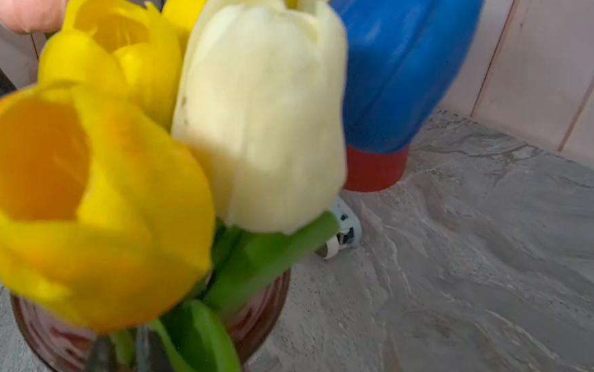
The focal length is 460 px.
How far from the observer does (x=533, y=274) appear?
0.448 meters

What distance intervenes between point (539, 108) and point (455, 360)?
0.285 metres

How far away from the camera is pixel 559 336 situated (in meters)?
0.416

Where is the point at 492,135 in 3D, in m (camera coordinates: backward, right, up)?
(-0.554, 0.180, 0.053)

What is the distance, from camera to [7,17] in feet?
0.402

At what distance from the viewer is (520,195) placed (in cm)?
50.1

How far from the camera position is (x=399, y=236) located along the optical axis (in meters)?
0.458

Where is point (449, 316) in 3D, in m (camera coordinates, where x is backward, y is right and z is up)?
(-0.415, 0.099, -0.084)

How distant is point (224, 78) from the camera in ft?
0.267

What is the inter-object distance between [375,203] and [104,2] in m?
0.405

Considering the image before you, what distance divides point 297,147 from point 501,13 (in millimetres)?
514

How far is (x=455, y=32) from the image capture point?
0.345 feet

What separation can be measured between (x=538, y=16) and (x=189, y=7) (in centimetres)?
49.2

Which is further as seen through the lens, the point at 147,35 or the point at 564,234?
the point at 564,234

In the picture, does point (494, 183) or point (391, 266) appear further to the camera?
point (494, 183)

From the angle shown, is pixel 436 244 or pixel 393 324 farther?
pixel 436 244

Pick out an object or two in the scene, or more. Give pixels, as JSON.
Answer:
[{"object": "orange-tinged yellow artificial tulip", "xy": [89, 207]}, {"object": "ribbed dark translucent vase", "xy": [48, 338]}]

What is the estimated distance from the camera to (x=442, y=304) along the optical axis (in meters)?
0.421
